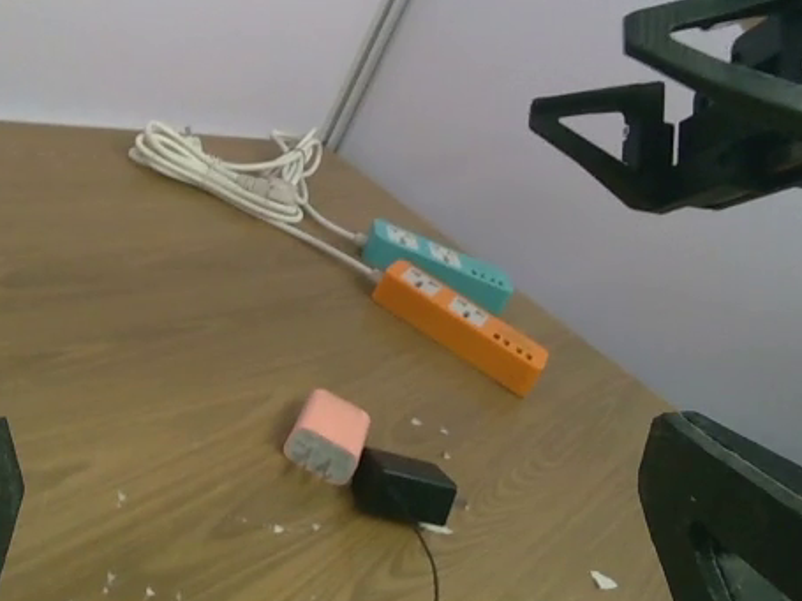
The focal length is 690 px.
- Tell me the width of the orange power strip near x=462, y=326 in the real world.
- 4.7 cm, roughly.
- Distance from camera: which is greater, the black plug near x=404, y=487 or the orange power strip near x=462, y=326?
- It would be the orange power strip.
- What is the real-world size of the orange power strip near x=462, y=326 at its longest?
- Around 15.6 cm long.
- From the teal power strip near x=438, y=261, how far is the orange power strip near x=462, y=326?
- That's roughly 10.7 cm.
- What depth does the camera see the teal power strip near x=438, y=261 at?
- 69.3 cm.
